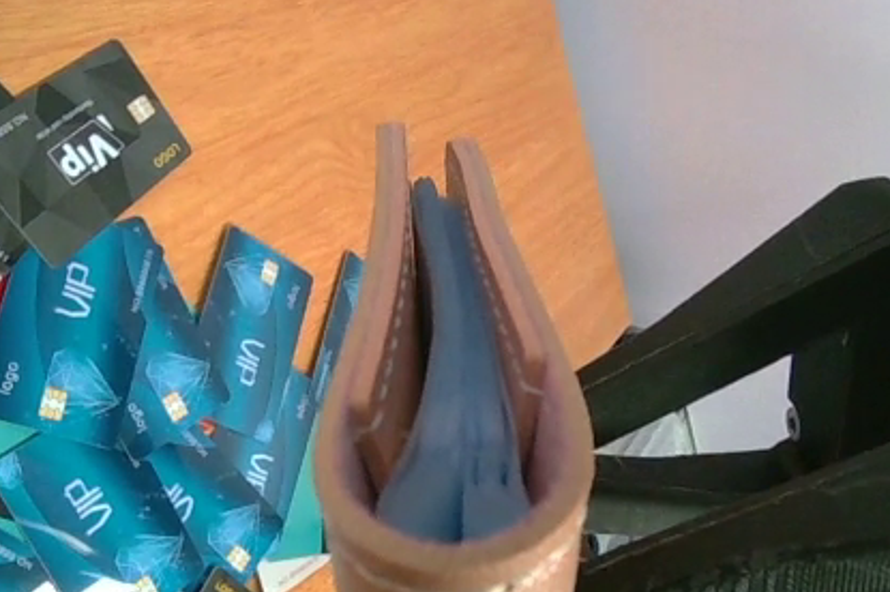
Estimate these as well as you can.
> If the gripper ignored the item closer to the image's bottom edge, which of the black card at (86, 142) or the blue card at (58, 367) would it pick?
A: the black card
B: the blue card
A
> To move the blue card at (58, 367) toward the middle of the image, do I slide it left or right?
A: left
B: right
B
